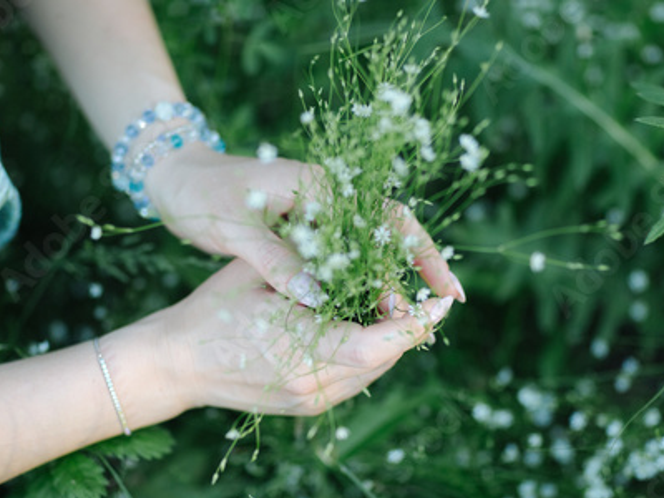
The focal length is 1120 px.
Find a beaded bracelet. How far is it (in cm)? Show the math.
Pixel: (156, 148)
Opposite edges: (117, 188), (196, 108)
Apparent size = sqrt((196 - 117)^2 + (188 - 108)^2) = 112 px
True size: about 6.0 cm
Distance = focal length * true size / apparent size = 1120 * 6.0 / 112 = 60.0 cm
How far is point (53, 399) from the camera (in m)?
0.53
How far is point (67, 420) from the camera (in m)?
0.53
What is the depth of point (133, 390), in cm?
53.7
